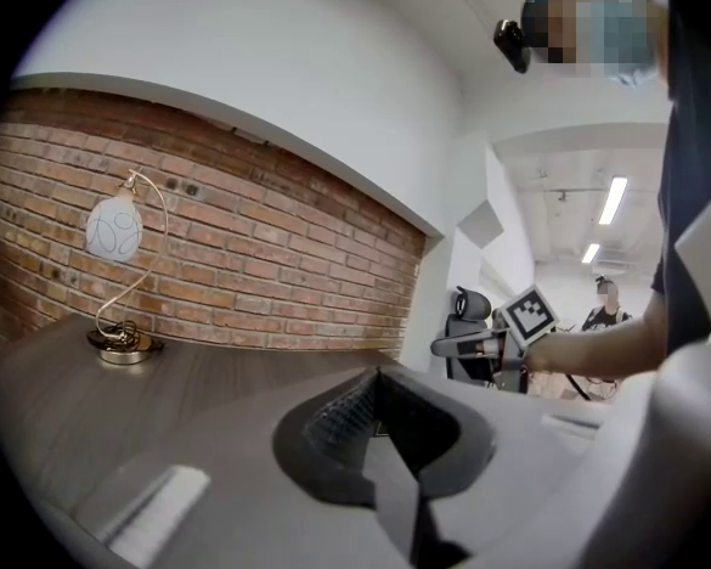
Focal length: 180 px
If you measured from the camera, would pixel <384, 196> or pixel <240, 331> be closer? Pixel <240, 331>.
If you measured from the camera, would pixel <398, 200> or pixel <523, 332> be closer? Pixel <523, 332>.
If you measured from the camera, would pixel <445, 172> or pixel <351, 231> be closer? Pixel <351, 231>.
